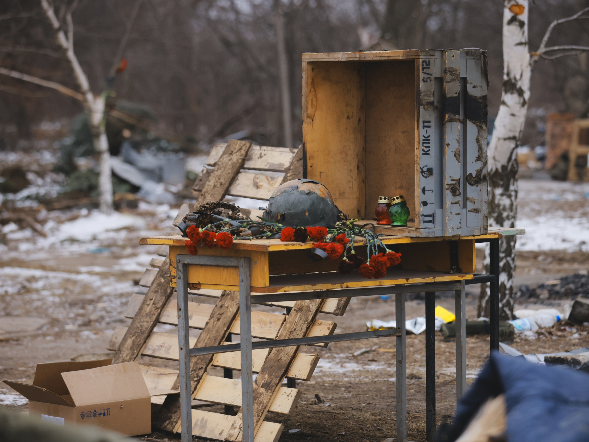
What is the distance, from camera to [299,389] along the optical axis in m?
10.0

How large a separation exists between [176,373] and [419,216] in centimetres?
323

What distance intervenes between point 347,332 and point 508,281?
172cm

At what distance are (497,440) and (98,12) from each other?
44.1 meters

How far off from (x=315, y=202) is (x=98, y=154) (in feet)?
80.3

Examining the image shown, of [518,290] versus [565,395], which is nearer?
[565,395]

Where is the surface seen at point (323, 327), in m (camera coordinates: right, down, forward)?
(0.19, 0.68, 9.02)

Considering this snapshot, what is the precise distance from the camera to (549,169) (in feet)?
140

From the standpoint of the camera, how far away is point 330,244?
653cm

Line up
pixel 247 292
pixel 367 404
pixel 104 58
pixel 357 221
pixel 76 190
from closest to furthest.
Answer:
pixel 247 292
pixel 357 221
pixel 367 404
pixel 76 190
pixel 104 58

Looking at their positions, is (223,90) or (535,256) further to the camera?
(223,90)

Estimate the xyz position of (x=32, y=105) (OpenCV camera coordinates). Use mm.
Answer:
(-9027, -3976, 48515)

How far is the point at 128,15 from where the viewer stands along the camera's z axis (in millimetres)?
44490

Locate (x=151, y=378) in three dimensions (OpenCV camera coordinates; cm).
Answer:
(-100, 110, 984)

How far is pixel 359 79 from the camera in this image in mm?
8852

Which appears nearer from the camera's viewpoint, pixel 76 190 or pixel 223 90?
pixel 76 190

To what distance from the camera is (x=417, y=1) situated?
40.4 m

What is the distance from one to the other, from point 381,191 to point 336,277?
1.68 metres

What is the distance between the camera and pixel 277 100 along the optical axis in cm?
5384

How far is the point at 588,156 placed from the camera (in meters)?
42.5

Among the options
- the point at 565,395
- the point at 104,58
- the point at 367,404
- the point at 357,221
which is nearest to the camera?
the point at 565,395

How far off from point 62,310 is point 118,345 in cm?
694

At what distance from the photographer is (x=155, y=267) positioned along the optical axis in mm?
10748
